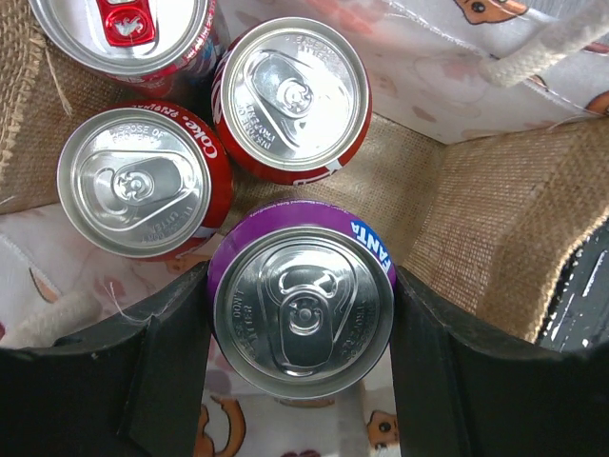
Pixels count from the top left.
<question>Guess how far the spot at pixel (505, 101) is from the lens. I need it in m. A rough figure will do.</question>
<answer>0.15</answer>
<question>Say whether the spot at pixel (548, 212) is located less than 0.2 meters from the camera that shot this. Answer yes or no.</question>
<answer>yes</answer>
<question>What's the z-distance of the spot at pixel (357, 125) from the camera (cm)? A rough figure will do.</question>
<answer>14</answer>
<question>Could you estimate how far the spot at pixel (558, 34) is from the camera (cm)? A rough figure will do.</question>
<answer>10</answer>
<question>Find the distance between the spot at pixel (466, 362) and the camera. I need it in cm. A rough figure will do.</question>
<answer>7</answer>
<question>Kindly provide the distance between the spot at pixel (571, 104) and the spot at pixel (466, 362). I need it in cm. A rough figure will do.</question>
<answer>11</answer>
